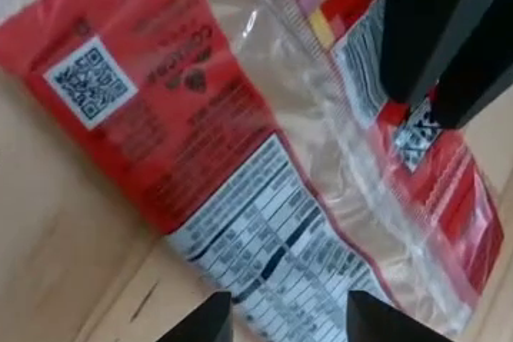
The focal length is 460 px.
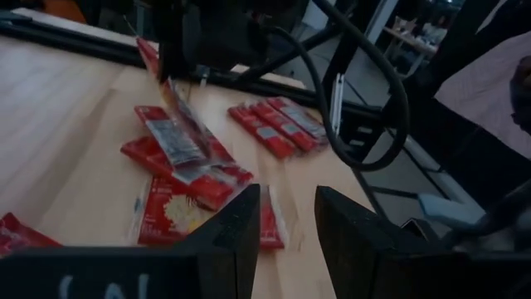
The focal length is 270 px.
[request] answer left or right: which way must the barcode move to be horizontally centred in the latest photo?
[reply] Right
